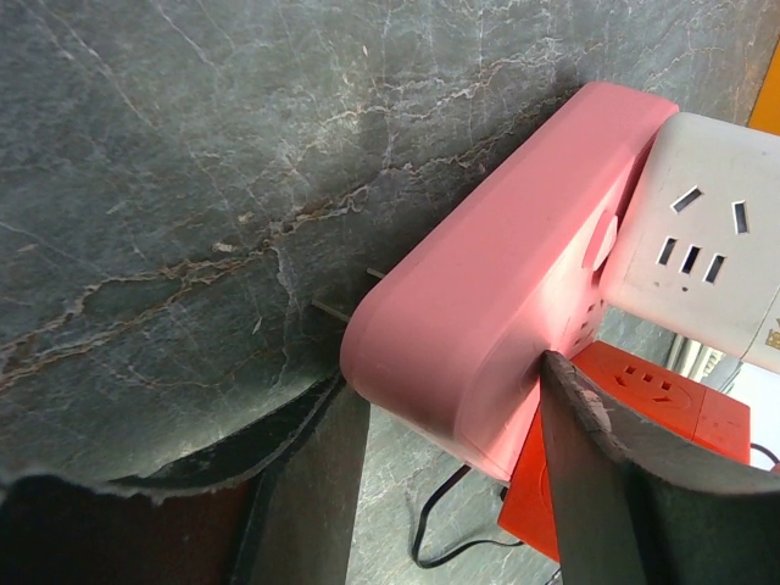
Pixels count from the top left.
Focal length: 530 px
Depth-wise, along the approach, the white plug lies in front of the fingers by 0.7 inches.
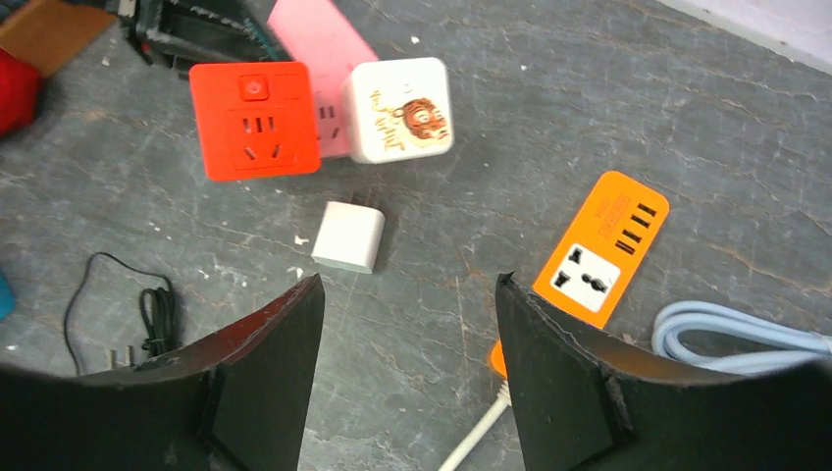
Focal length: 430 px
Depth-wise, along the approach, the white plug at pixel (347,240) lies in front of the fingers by 4.0 inches.
